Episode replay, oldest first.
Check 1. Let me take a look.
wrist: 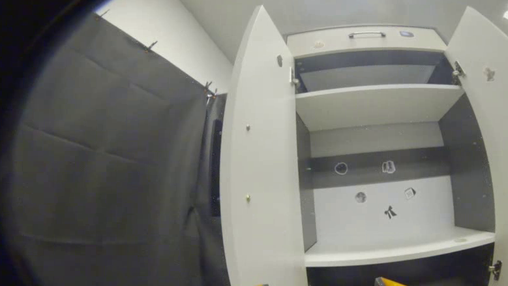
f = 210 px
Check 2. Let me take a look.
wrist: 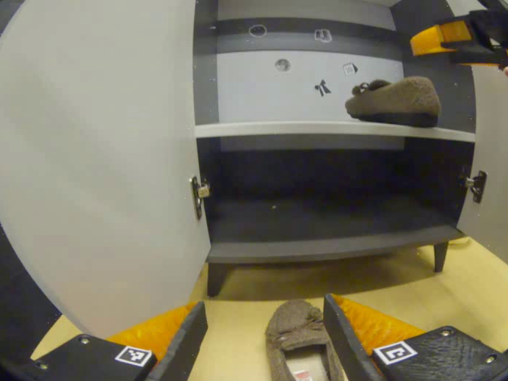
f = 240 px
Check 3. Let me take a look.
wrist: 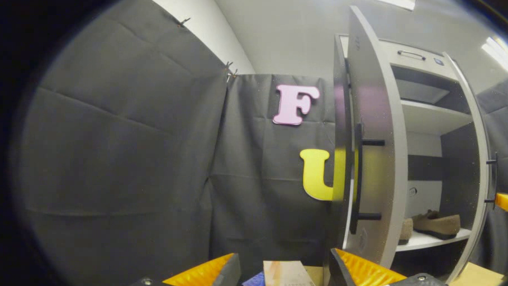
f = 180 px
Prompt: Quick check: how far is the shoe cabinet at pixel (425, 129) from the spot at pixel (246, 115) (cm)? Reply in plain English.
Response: Around 99.7 centimetres, point to point.

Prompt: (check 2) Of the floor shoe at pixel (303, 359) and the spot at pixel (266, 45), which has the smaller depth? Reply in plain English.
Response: The closer one is the floor shoe at pixel (303, 359).

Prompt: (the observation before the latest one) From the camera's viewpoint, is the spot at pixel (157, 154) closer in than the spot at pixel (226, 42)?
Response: Yes

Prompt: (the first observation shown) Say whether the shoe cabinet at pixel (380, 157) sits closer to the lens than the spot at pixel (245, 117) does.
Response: No

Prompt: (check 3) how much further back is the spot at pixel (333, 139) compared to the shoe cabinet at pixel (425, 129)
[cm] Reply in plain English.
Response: Depth difference is 50.3 centimetres.

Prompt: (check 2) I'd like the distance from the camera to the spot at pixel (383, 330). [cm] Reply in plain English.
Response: I'd estimate 7.9 centimetres.

